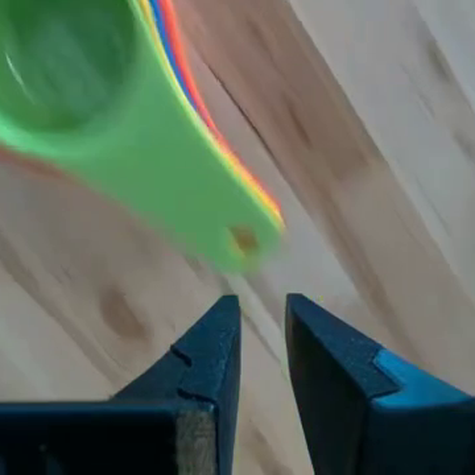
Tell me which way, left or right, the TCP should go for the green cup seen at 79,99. Left.
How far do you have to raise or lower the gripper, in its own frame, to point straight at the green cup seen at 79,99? Up: 0.049 meters.
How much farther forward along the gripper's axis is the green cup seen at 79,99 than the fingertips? Roughly 0.063 meters.
